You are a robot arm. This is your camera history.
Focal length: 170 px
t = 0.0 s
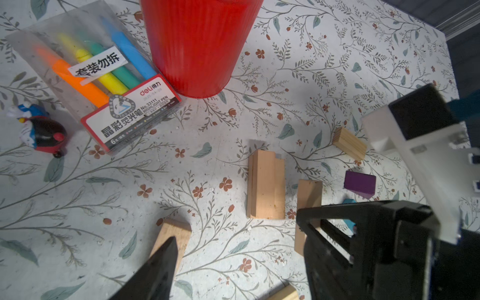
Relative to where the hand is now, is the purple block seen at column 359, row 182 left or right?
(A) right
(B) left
(A)

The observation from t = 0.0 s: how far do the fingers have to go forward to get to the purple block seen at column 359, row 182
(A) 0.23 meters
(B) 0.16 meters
(B)

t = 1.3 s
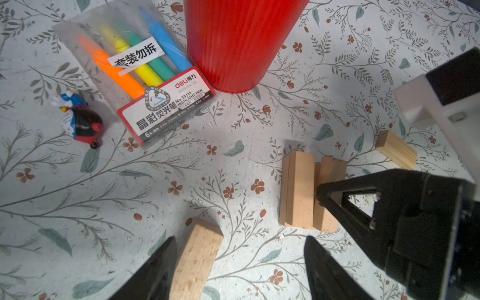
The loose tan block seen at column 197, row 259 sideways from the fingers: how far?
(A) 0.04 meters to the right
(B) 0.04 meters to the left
(B)

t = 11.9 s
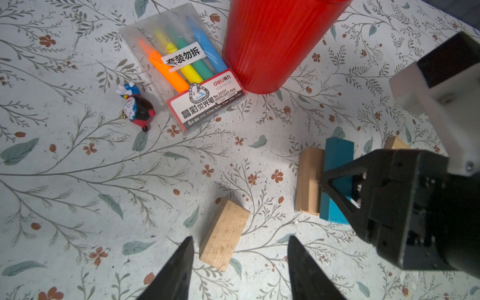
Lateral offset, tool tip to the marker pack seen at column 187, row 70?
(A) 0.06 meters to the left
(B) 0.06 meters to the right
(A)

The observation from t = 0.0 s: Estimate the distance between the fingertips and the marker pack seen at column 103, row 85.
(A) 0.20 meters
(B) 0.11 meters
(A)

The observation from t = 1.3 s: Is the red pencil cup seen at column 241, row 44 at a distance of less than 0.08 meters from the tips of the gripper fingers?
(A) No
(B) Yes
(A)

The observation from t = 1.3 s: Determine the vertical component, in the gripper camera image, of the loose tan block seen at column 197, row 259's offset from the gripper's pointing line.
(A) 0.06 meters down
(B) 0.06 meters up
(A)

